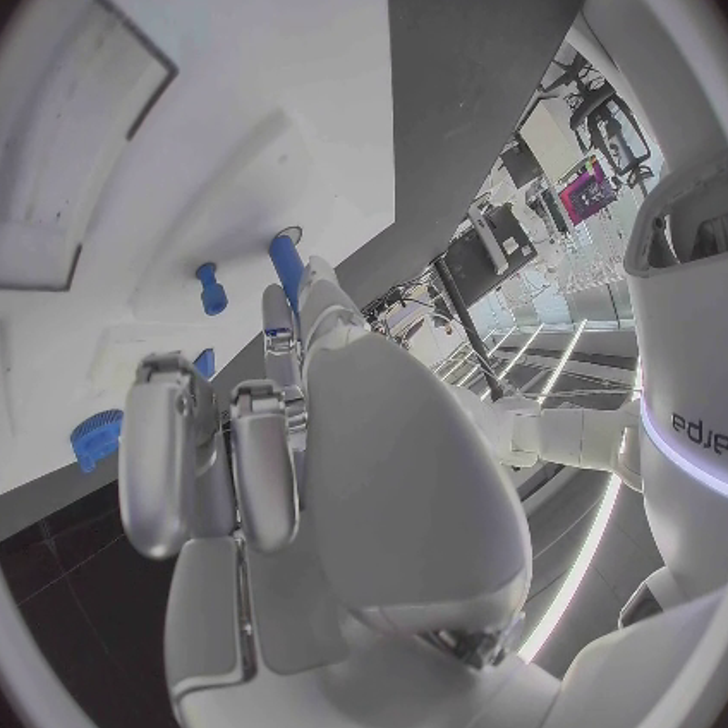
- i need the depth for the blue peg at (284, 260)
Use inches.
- about 4.9 in
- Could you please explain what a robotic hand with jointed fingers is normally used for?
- It is normally used for grasping and handling objects.
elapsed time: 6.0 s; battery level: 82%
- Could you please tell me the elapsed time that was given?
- The elapsed time given is 6.0 s.
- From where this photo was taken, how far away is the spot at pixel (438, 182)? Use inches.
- about 7.9 in
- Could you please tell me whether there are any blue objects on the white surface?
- Yes, there are.
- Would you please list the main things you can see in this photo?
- I can see a robot hand, several small blue plastic pieces on a white surface, a white robot body with a lit strip, a dark floor with light strips, and a cluttered work area in the background.
